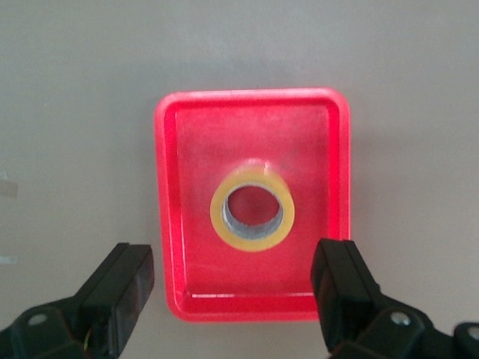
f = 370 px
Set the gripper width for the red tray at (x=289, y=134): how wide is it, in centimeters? 26 centimeters
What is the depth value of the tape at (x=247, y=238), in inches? 20 inches
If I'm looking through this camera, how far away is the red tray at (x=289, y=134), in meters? 0.52 meters
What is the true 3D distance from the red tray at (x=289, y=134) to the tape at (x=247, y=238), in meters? 0.16 meters
